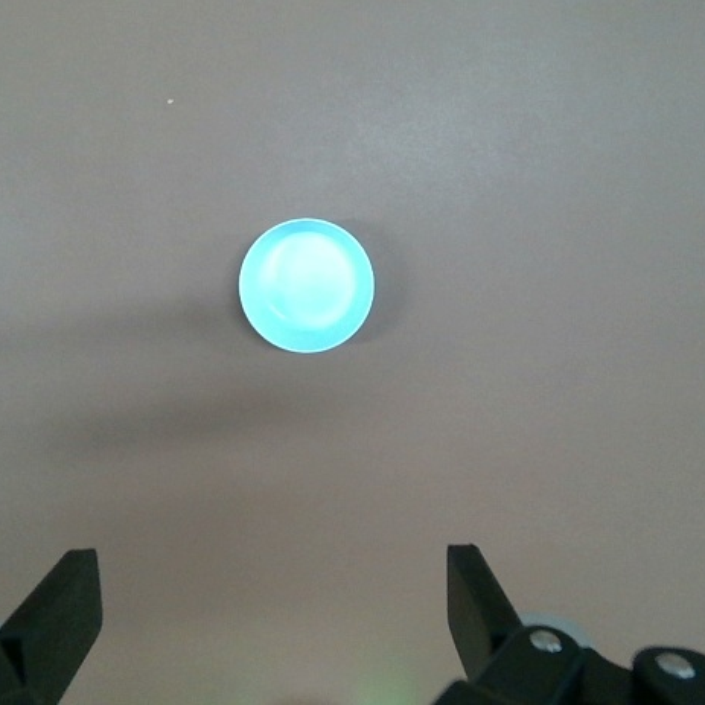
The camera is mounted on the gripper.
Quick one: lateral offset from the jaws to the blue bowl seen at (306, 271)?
right 9 millimetres

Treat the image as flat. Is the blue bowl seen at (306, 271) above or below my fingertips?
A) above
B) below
A

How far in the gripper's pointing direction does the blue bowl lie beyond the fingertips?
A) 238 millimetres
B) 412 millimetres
B

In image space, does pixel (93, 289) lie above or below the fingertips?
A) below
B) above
B

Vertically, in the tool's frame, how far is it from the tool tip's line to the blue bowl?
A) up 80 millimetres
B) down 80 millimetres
A

